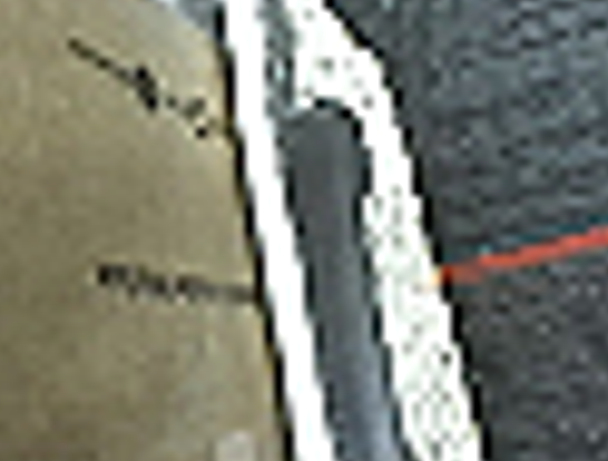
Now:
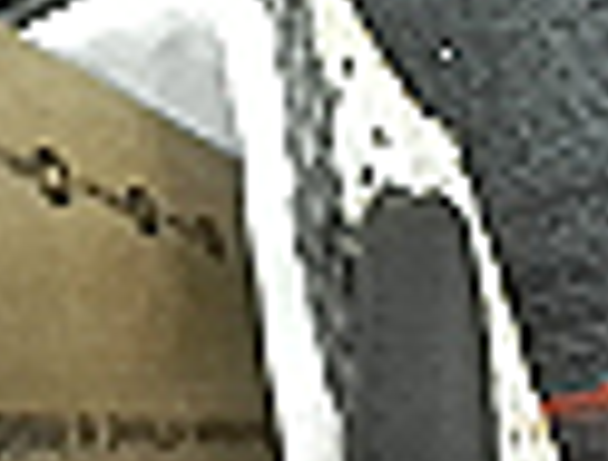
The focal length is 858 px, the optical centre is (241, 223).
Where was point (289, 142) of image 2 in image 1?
[267, 69]
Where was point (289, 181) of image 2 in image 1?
[267, 95]
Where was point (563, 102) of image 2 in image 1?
[469, 41]
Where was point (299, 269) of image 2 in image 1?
[261, 143]
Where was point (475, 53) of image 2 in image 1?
out of view
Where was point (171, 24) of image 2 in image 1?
out of view
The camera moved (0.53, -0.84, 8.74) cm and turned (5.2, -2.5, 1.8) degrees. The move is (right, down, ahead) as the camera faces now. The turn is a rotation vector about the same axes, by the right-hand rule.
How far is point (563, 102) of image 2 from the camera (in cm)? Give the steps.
Same point in image 1: (469, 41)
Lens distortion: small
Corrected for the turn = (469, 41) rotated by (-5.2, 2.5, -1.8) degrees = (501, 112)
Parallax in x = 501 - 563 = -62 px
Pixels from centre = 501 - 241 = 260 px
Depth = (focal length · move right - pixels from centre · move ahead) / parallax = (858 · 0.53 - 260 · 8.74) / (-62) = (454.74 - 2272.4) / (-62) = -1817.66 / (-62) = 29.3 cm
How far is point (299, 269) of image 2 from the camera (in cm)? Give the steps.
Same point in image 1: (261, 143)
Lens distortion: small
Corrected for the turn = (261, 143) rotated by (-5.2, 2.5, -1.8) degrees = (297, 220)
Parallax in y = 220 - 269 = -49 px
Pixels from centre = 220 - 223 = -3 px
Depth = (focal length · move down - pixels from centre · move ahead) / parallax = (858 · (-0.84) - (-3) · 8.74) / (-49) = (-720.72 - (-26.22)) / (-49) = -694.5 / (-49) = 14.2 cm
